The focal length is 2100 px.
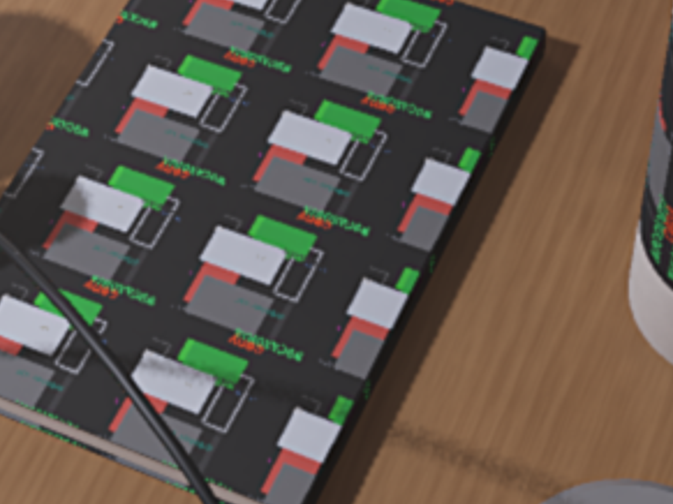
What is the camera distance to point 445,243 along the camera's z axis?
0.76m

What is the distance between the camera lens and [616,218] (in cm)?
77.4

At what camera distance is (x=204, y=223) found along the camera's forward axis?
75.9 cm

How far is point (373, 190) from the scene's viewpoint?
765 mm

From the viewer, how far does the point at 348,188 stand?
76.6cm

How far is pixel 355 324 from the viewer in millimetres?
733

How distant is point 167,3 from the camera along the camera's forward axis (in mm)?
818
